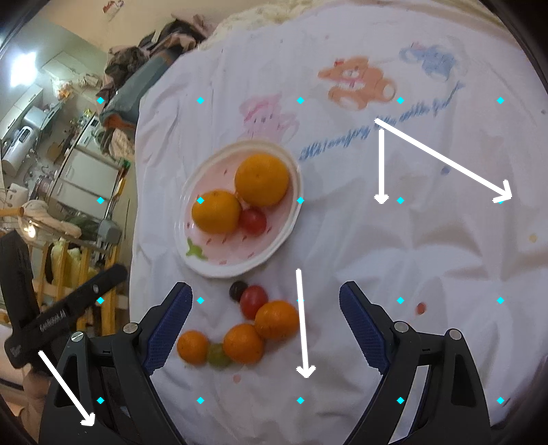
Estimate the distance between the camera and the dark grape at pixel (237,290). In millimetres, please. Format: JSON {"value_mm": 232}
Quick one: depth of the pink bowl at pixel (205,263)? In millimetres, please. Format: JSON {"value_mm": 257}
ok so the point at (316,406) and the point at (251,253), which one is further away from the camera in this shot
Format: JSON {"value": "point at (251,253)"}
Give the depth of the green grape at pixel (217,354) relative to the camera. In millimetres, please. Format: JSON {"value_mm": 199}
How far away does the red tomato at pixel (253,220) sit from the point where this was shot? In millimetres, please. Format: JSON {"value_mm": 243}
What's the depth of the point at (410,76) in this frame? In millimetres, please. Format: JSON {"value_mm": 192}
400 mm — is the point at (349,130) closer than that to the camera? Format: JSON {"value": true}
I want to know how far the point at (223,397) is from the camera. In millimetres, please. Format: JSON {"value_mm": 180}
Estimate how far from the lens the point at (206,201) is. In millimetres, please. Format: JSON {"value_mm": 244}
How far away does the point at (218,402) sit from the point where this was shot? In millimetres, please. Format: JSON {"value_mm": 179}
